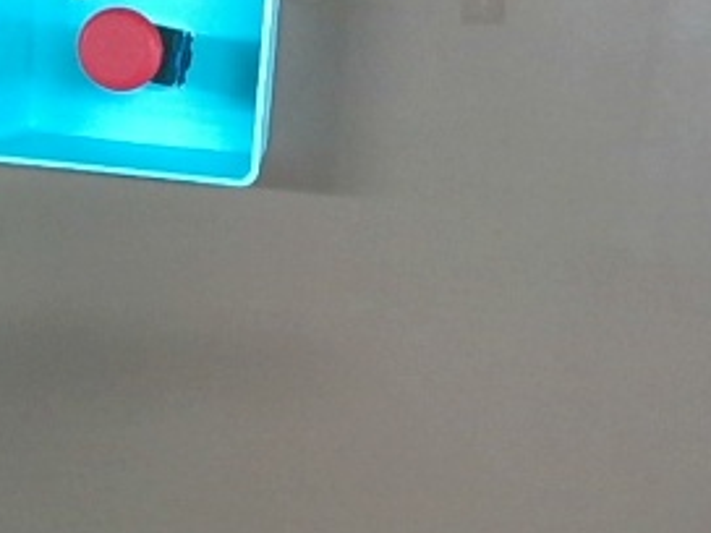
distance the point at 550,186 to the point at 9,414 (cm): 33
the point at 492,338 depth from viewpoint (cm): 57
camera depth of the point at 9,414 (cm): 60
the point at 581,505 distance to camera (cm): 59
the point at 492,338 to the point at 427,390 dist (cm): 5
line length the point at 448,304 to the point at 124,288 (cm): 18
